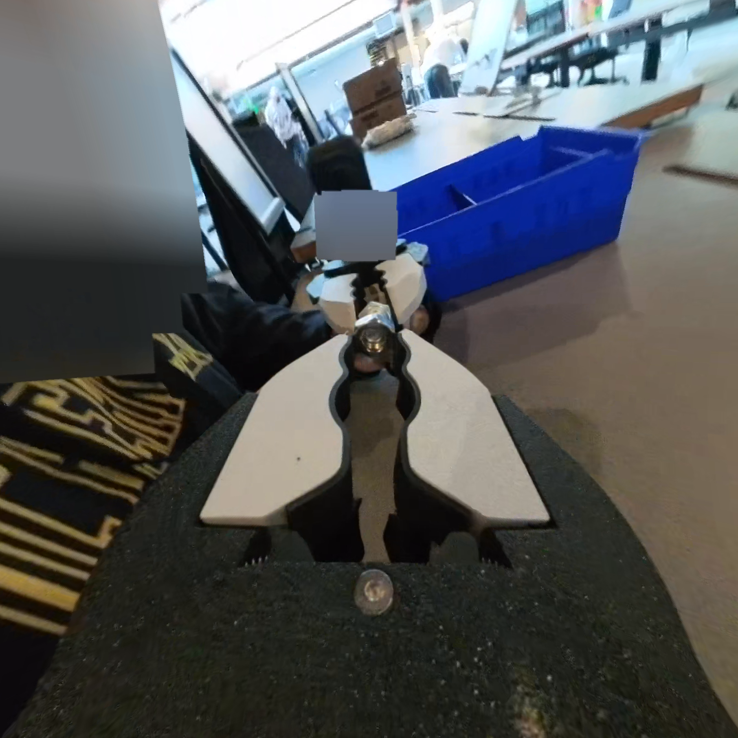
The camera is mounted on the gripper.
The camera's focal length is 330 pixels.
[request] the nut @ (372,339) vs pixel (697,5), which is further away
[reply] pixel (697,5)
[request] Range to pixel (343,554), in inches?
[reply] 9.0 in
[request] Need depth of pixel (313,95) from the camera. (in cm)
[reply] 449.7 cm
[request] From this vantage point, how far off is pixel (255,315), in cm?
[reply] 39.6 cm
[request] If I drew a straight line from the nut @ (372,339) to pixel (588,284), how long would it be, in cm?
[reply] 30.6 cm
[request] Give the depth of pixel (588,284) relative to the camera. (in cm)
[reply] 33.3 cm
